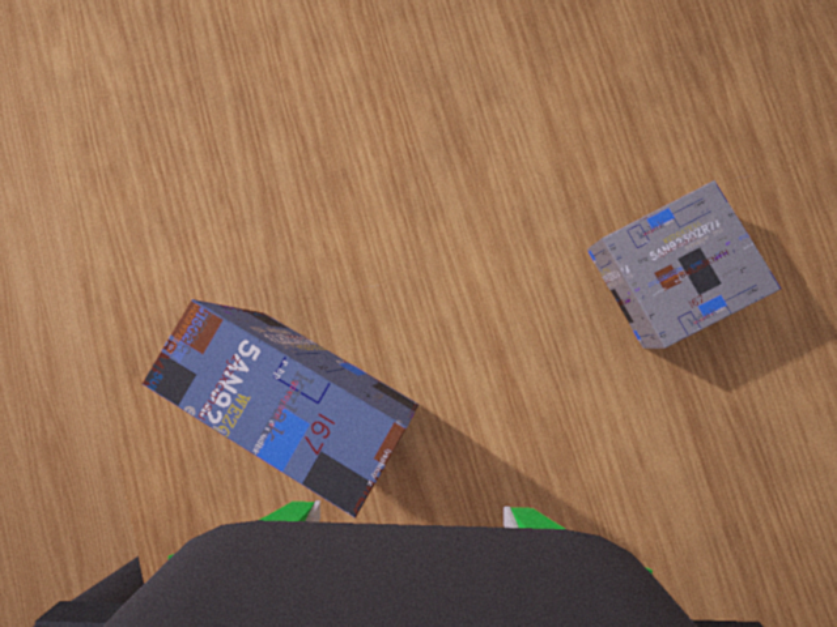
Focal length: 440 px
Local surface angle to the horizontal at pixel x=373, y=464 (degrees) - 0 deg
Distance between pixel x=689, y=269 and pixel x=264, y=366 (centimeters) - 26.8 centimeters
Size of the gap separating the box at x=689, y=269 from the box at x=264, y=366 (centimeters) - 16.1 centimeters
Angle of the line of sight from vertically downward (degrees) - 6 deg
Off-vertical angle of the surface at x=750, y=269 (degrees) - 90 deg
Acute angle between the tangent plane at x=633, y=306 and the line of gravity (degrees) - 1 deg
